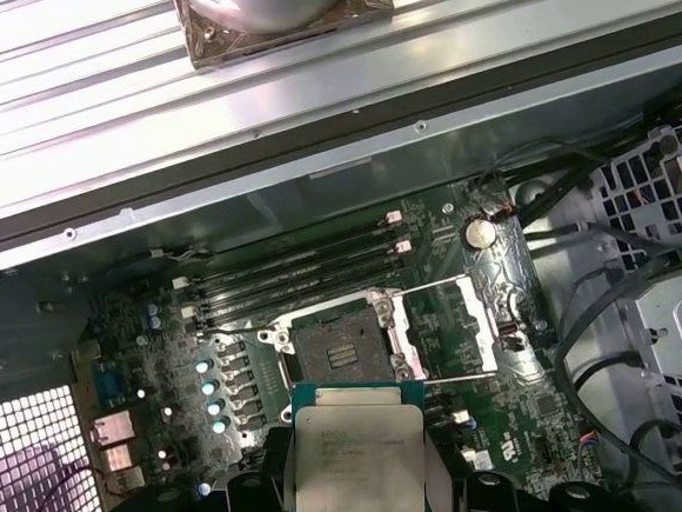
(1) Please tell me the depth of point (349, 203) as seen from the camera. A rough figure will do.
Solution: Approximately 12 in.
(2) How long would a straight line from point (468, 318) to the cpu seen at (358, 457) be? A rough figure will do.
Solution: About 7 in, straight-line.
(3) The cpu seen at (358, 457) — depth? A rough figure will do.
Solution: Depth: 6 in.
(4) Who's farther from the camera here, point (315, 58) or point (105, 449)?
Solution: It's point (315, 58).
